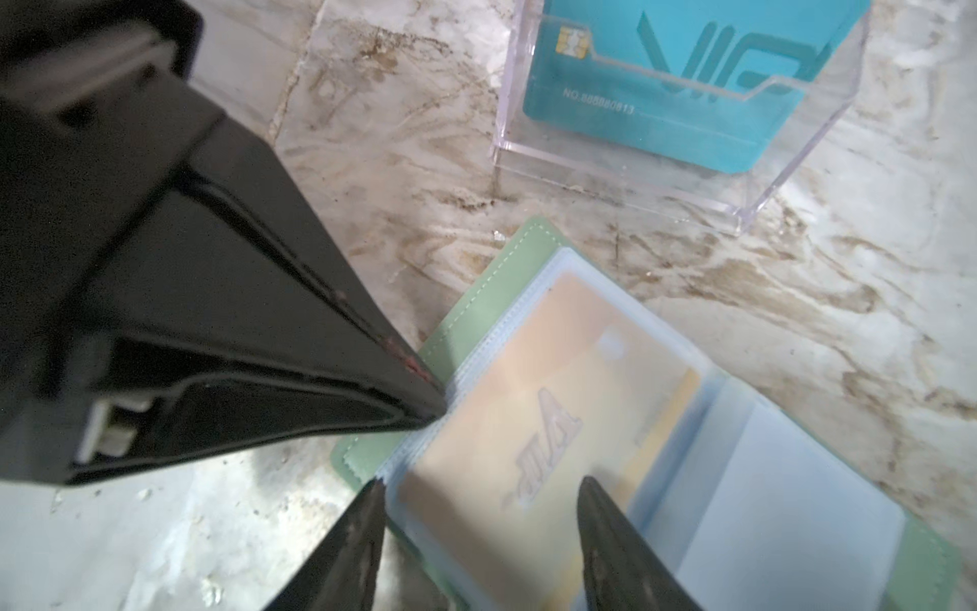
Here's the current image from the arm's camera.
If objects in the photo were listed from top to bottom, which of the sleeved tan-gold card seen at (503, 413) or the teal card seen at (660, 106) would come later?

the sleeved tan-gold card

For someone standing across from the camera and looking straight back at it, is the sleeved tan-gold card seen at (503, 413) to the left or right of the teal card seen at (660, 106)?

right

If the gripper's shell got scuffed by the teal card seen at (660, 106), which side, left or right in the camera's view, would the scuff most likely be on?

right

